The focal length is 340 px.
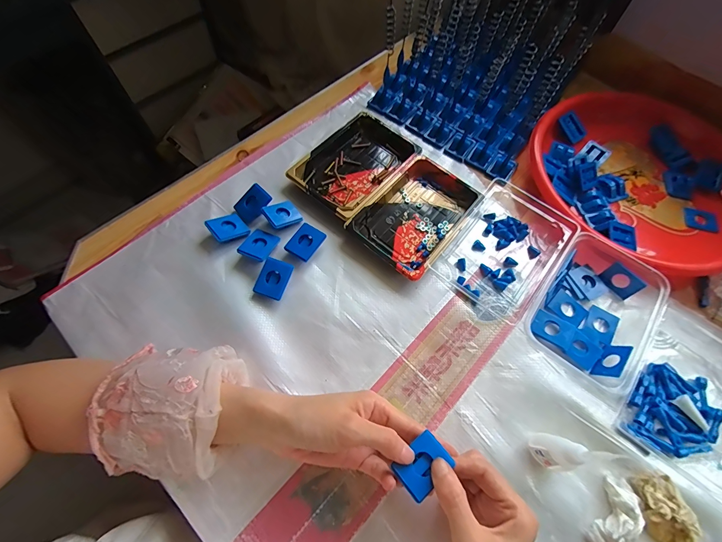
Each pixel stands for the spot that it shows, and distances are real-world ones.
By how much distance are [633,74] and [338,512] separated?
790 millimetres

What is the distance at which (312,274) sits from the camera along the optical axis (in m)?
0.41

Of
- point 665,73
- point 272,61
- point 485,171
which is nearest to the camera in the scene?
point 485,171

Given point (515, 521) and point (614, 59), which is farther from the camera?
point (614, 59)

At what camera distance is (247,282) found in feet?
1.31

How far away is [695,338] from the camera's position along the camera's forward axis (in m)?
0.41

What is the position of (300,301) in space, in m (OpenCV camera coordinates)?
(-0.071, 0.035, 0.397)

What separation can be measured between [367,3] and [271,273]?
0.68m

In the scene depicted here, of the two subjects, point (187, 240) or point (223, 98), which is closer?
point (187, 240)

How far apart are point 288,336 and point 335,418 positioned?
5.07 inches

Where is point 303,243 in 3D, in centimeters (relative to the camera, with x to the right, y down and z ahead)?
(-7.1, -3.3, 41.3)

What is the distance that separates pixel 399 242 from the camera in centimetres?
43.4

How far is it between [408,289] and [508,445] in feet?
0.62

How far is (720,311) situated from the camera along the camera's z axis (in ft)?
1.36

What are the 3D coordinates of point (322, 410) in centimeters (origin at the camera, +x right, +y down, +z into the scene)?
(-3.1, 11.4, 27.7)

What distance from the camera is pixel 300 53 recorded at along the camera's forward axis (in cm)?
100.0

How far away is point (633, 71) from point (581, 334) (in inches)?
19.81

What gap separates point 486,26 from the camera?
0.50 m

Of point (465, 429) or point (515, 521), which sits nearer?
point (515, 521)

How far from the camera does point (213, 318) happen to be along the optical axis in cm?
37.7

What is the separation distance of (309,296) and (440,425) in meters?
0.20

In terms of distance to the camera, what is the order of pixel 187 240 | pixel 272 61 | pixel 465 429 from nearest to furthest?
pixel 465 429, pixel 187 240, pixel 272 61

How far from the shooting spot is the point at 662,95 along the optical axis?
1.907 ft
